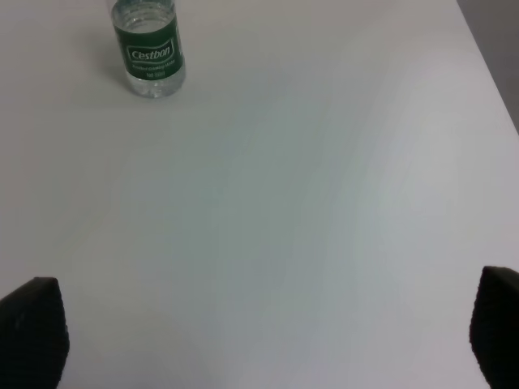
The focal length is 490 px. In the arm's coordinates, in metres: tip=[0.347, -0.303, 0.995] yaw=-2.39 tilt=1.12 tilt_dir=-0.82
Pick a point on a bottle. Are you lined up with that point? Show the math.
Bottle: pixel (148, 49)
Where the gripper would land if lowered vertically: below the image
Offset right in the image ~ -0.090 m
Offset up in the image ~ 0.329 m
Image right, in the arm's axes = (cos(yaw), sin(yaw)) = (cos(-2.39), sin(-2.39)) = (-0.731, -0.683)
Image up, in the arm's axes = (-sin(yaw), cos(yaw)) = (0.683, -0.731)
Move = offset right * image right + offset up * image up = -0.090 * (-0.731, -0.683) + 0.329 * (0.683, -0.731) = (0.290, -0.179) m
New position = tip + move = (0.347, -0.303) + (0.290, -0.179) = (0.637, -0.482) m
Distance to move = sqrt(0.290**2 + (-0.179)**2) = 0.341 m
Lined up (within 0.02 m)? 0.341 >= 0.02, so no
